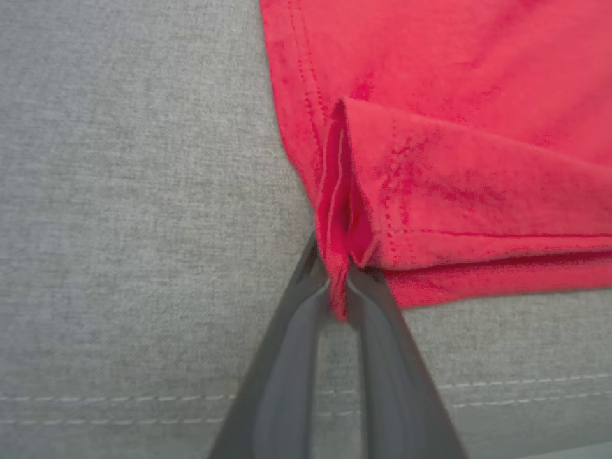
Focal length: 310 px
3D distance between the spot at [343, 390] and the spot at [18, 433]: 3.5 inches
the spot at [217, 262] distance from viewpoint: 3.8 inches
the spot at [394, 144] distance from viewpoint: 3.5 inches
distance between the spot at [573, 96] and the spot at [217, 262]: 6.6 inches
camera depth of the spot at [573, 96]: 5.1 inches
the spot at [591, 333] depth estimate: 4.0 inches
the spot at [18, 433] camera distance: 3.3 inches
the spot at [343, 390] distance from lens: 3.7 inches
